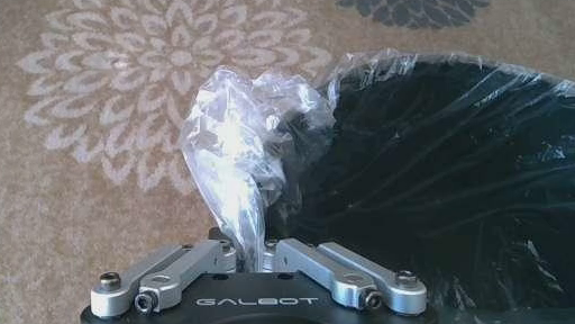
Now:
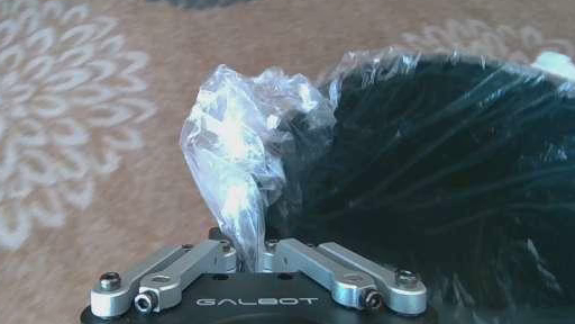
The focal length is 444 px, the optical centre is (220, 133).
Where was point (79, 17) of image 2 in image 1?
[272, 3]
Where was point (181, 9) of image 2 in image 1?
[369, 20]
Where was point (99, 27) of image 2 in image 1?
[289, 17]
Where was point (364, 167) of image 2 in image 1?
moved
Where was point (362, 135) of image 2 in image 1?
moved
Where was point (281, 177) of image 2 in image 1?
moved
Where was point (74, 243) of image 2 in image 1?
hidden
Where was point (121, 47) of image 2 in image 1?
[307, 41]
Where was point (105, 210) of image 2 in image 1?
hidden
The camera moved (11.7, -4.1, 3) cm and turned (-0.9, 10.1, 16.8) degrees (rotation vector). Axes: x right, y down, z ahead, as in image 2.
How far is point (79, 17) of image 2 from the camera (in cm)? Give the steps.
Match in image 1: (272, 3)
Lens distortion: small
Without the rotation = (272, 3) rotated by (0.9, -10.1, -16.8) degrees = (154, -3)
Parallax in x = 154 − 79 = 75 px
Pixels from centre = 154 − 220 = -66 px
Depth = (focal length × move right − pixels from centre × move ahead) / parallax = (444 × 11.7 − (-66) × 3) / 75 = (5194.8 − (-198)) / 75 = 5392.8 / 75 = 71.9 cm
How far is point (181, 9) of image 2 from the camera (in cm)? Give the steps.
Match in image 1: (369, 20)
Lens distortion: small
Without the rotation = (369, 20) rotated by (0.9, -10.1, -16.8) degrees = (249, -9)
Parallax in x = 249 − 181 = 68 px
Pixels from centre = 249 − 220 = 29 px
Depth = (focal length × move right − pixels from centre × move ahead) / parallax = (444 × 11.7 − 29 × 3) / 68 = (5194.8 − 87) / 68 = 5107.8 / 68 = 75.1 cm
